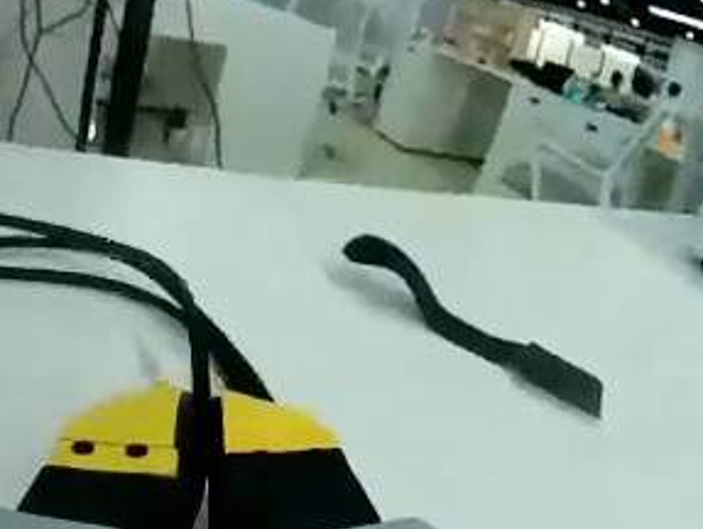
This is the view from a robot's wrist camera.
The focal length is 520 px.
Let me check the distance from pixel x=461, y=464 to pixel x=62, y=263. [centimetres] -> 16.0cm
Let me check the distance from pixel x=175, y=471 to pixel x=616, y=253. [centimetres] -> 42.9cm
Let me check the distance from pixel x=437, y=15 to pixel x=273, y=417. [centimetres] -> 394.2cm
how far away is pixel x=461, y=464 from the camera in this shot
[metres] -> 0.161m
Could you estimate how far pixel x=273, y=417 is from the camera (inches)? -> 4.1in
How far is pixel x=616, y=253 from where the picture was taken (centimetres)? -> 41.7cm
